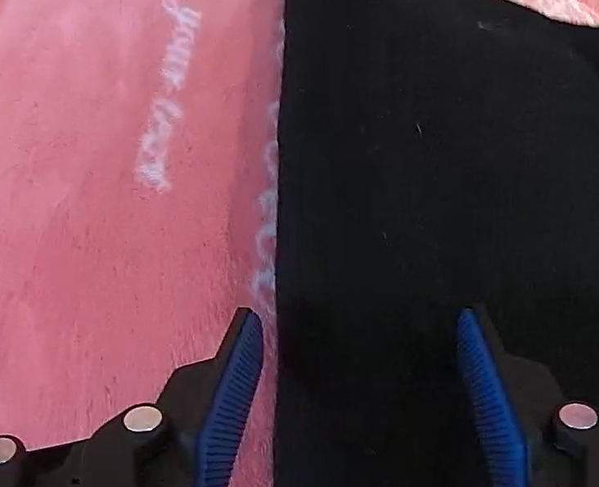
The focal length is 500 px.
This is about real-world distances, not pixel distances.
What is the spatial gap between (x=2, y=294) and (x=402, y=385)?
5.73 inches

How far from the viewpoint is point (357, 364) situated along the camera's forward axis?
138 millimetres

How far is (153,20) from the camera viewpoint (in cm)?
21.7

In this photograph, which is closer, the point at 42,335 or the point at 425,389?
the point at 425,389

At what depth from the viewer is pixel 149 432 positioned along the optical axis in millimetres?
77

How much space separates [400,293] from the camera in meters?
0.141

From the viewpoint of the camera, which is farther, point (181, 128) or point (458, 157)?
point (181, 128)

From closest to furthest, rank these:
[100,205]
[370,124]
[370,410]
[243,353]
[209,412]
[209,412], [243,353], [370,410], [370,124], [100,205]

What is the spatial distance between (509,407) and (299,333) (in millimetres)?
73

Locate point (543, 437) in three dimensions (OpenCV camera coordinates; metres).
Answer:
(0.038, 0.032, 0.071)

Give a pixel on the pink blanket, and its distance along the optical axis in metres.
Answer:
[17, 153], 0.191 metres

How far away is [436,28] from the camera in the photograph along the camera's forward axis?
171 millimetres

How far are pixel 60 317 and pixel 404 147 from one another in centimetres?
13.2

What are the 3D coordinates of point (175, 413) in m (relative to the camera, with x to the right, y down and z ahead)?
(-0.022, 0.030, 0.085)

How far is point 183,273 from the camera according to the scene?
0.568 feet

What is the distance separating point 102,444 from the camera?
0.074 metres

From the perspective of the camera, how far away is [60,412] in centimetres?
15.4

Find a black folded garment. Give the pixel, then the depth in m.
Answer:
(492, 169), 0.154 m

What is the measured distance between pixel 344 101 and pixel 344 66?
0.014 meters
